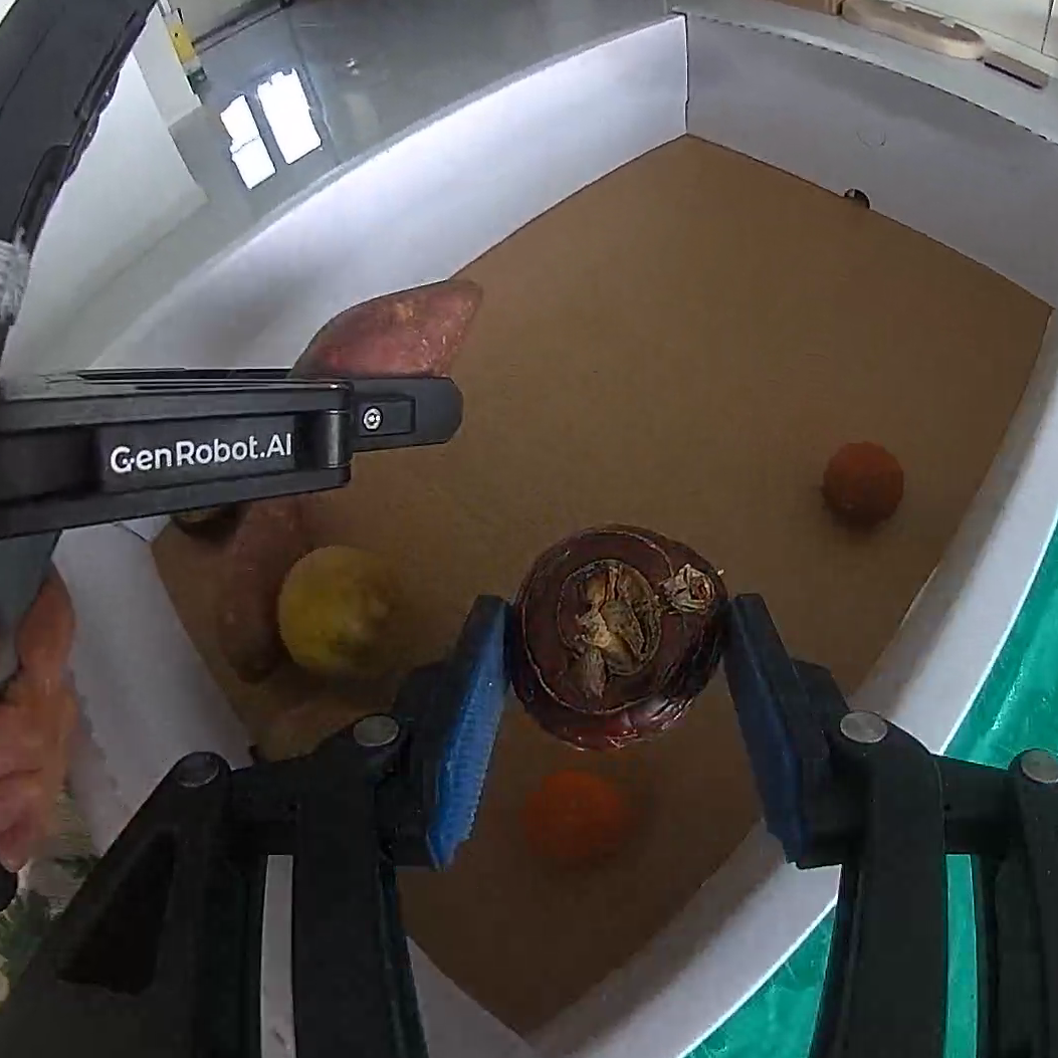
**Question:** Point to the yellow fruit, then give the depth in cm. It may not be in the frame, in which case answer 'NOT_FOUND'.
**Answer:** (x=334, y=609), 18cm

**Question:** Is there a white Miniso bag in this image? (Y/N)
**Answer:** N

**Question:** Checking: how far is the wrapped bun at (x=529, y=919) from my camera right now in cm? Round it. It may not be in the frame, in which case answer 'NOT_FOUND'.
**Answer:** NOT_FOUND

